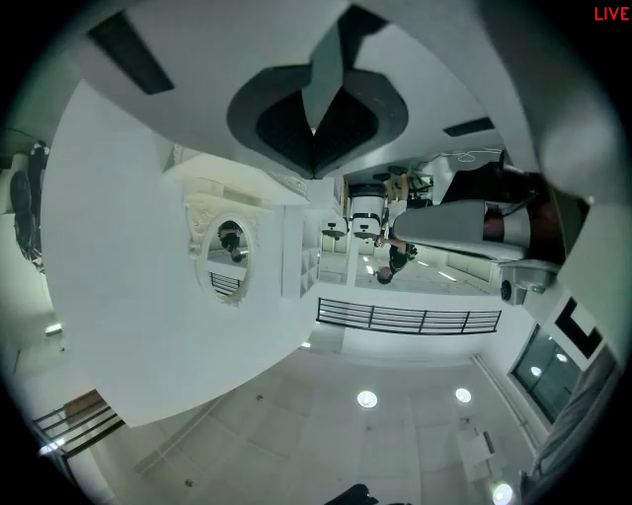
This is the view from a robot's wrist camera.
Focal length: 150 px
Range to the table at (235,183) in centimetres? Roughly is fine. 74
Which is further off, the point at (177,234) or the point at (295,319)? point at (295,319)
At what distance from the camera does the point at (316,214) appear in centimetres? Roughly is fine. 204
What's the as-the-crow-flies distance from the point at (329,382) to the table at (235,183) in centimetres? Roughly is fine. 511
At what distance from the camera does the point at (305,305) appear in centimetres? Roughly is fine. 295
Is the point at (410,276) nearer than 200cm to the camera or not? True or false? False.
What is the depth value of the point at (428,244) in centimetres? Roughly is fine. 9
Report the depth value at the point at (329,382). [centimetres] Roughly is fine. 349
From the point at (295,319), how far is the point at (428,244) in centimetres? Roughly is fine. 269
